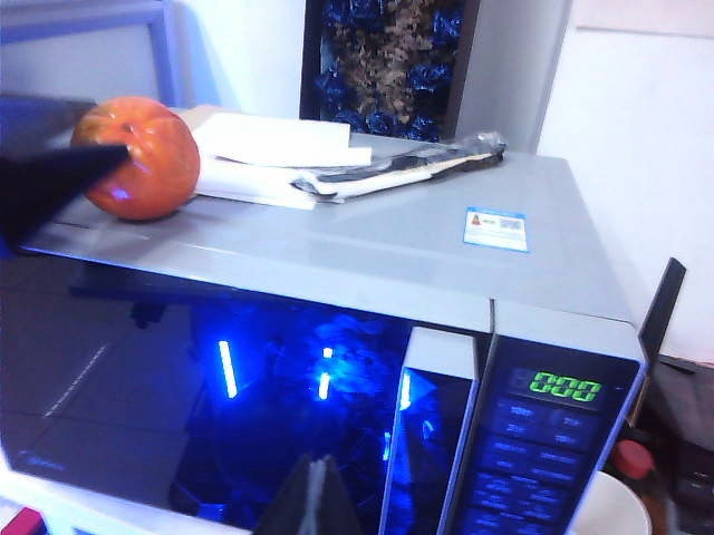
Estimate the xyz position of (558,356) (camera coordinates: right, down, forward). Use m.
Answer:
(0.103, 0.048, 0.270)

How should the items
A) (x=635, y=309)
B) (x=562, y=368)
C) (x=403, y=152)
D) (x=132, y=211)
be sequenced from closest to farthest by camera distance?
(x=562, y=368) < (x=132, y=211) < (x=403, y=152) < (x=635, y=309)

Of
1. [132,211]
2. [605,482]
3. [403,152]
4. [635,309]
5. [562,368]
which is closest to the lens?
[562,368]

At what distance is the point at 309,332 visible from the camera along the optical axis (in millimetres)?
293

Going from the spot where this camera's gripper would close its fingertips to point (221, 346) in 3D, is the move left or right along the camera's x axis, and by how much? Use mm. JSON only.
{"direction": "left", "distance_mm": 78}

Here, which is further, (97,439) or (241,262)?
(97,439)

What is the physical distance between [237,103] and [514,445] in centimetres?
77.8

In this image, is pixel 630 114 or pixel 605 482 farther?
pixel 630 114

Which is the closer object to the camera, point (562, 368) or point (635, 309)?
point (562, 368)

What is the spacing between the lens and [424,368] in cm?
25.2

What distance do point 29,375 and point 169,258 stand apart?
147mm

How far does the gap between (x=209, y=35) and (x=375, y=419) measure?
77.2 centimetres

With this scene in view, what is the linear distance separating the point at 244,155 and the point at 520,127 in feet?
1.64

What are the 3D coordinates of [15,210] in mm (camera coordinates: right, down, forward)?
(-185, -30, 271)

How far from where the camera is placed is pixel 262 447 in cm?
34.2

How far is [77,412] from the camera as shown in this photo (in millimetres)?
366

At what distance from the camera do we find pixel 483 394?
0.965ft

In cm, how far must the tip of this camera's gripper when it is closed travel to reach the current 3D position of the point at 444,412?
17.9

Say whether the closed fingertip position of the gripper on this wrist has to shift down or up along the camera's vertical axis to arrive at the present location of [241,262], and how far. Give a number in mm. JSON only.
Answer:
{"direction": "up", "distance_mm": 39}

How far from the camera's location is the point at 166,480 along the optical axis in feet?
1.25

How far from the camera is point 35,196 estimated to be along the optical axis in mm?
274

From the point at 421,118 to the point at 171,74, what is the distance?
44.6cm

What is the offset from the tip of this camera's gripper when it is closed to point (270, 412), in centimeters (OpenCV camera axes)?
(-5.1, 5.7, 23.0)

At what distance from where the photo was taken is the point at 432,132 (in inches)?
26.88

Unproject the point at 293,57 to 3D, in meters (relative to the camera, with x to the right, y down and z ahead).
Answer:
(-0.114, -0.341, 0.832)

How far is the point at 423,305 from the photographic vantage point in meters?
0.29

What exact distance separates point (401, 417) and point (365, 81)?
0.53m
